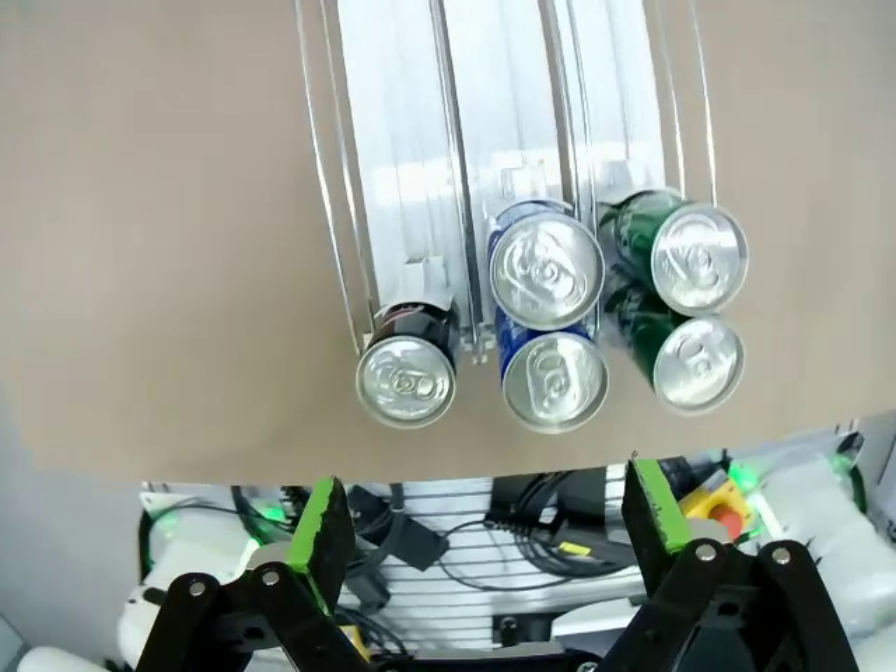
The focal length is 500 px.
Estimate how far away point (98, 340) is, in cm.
39.7
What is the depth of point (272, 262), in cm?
36.8
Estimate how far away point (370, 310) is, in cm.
37.8
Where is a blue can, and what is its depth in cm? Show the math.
Location: (555, 384)
Edges: (500, 373), (604, 362)
Span in the image = √((604 − 500)² + (373 − 362)²) = 105 px
True span ≈ 5.1 cm
Depth = focal length × true span / span in the image = 500 × 5.1 / 105 = 24.3 cm
